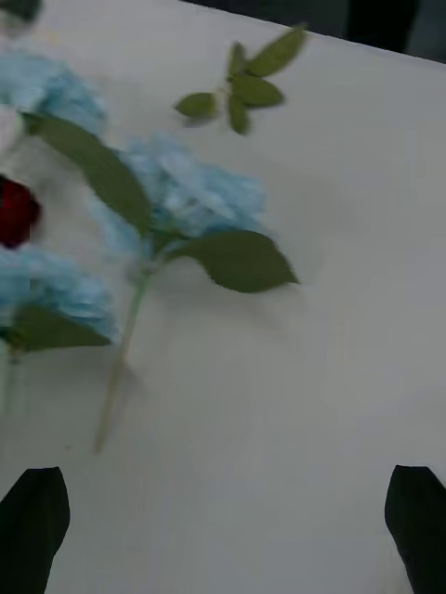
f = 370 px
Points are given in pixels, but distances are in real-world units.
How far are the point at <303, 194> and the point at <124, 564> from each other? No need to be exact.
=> 35 cm
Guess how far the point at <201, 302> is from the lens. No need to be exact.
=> 34 cm
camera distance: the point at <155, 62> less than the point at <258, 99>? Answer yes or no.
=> no
